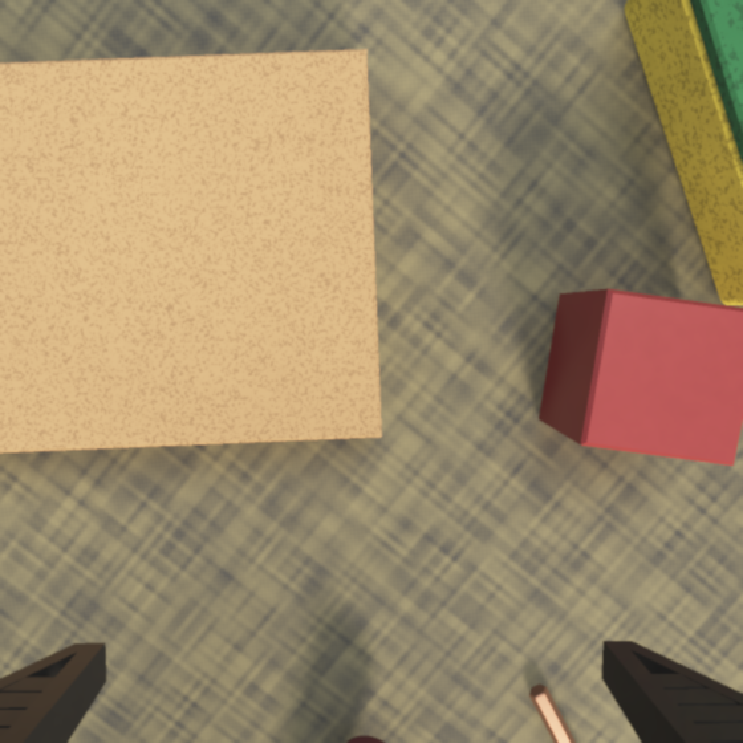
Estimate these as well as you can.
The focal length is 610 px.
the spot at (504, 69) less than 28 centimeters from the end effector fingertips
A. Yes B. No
A
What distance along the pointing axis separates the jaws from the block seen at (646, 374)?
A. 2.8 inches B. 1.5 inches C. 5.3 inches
A
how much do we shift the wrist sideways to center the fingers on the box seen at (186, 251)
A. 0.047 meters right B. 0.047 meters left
B
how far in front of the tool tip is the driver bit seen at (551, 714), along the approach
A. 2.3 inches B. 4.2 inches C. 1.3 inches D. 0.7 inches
B
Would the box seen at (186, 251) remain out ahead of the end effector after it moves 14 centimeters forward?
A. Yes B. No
B
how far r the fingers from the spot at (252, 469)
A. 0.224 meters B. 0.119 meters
B
